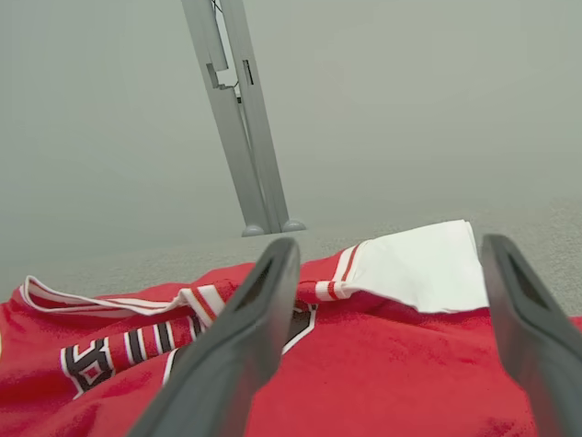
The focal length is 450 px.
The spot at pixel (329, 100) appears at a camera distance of 67.7 cm.
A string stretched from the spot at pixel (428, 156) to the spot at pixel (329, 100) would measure 17.8 cm.
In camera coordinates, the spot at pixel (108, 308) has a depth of 32.7 cm.
